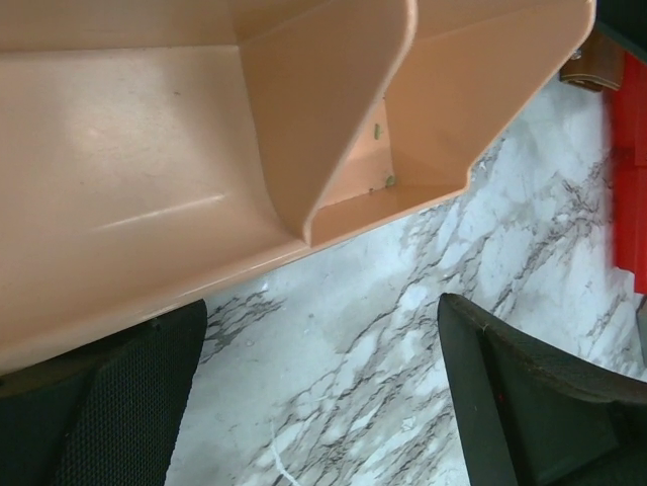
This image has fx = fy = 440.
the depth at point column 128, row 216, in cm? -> 11.4 cm
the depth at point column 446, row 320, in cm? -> 13.7 cm
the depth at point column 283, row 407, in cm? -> 18.3 cm
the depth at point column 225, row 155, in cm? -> 12.8 cm
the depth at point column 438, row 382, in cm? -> 25.0 cm
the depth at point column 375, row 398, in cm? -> 21.8 cm
